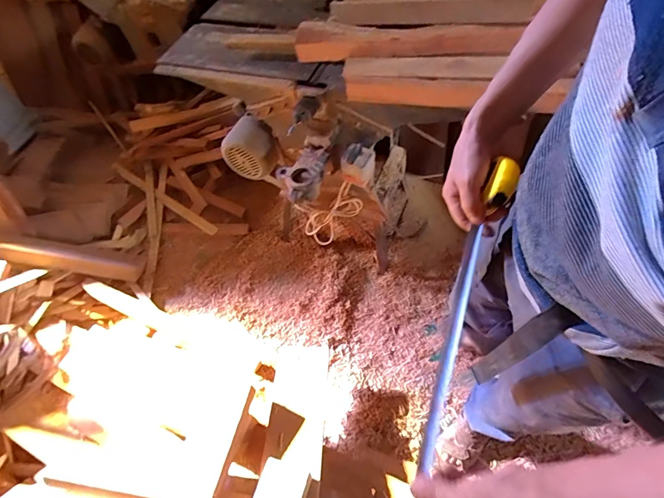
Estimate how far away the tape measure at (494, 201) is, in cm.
49.4
